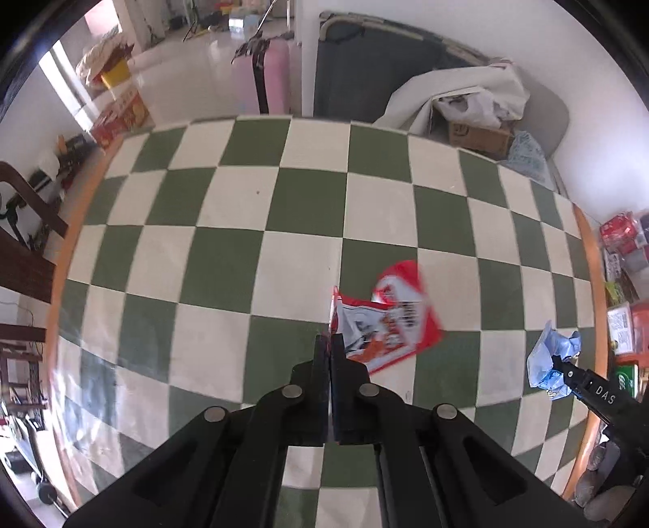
(1) Need depth of pixel x=241, y=293 from the camera. (Unit: centimetres) Return JSON.
Solution: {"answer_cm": 22.7}
(2) Tell me the distance between the camera and pixel x=424, y=430. (Unit: centimetres) Return JSON.
Solution: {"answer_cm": 6.3}
(3) What's the z-distance of pixel x=295, y=314 from the camera? (Unit: centimetres) Return JSON.
Solution: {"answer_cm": 22.5}
(4) From this vantage point, how far off is pixel x=267, y=208? (Unit: centimetres) Return JSON.
Solution: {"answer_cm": 25.0}
(5) Compute the depth of pixel x=413, y=316 in camera coordinates. (Unit: centimetres) Return JSON.
Solution: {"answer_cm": 22.9}
(6) the depth at pixel x=275, y=250? (Unit: centimetres) Return JSON.
Solution: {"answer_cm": 23.9}
(7) I'd like the distance from the camera to pixel x=515, y=415. (Unit: centimetres) Return JSON.
Solution: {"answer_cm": 21.0}
